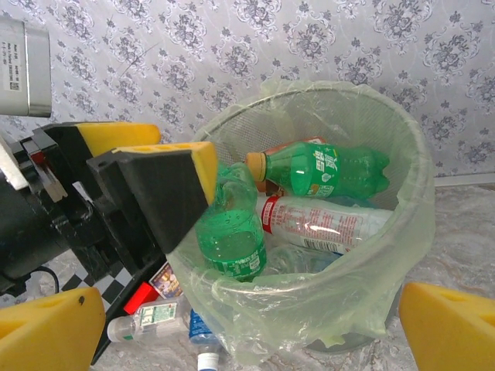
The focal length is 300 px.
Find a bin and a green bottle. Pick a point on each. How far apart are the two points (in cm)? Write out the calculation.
Bin: pixel (271, 314), depth ≈ 21.4 cm
Green bottle: pixel (306, 169), depth ≈ 31.0 cm
Difference across the image ≈ 11.7 cm
Depth difference = 31.0 − 21.4 = 9.6 cm
Straight-line distance = √(difference across the image² + depth difference²) = √(11.7² + 9.6²) = 15.1 cm
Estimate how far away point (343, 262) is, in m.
0.21
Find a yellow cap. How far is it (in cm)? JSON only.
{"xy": [255, 161], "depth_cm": 31.2}
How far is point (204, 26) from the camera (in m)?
0.44
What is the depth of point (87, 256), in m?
0.15
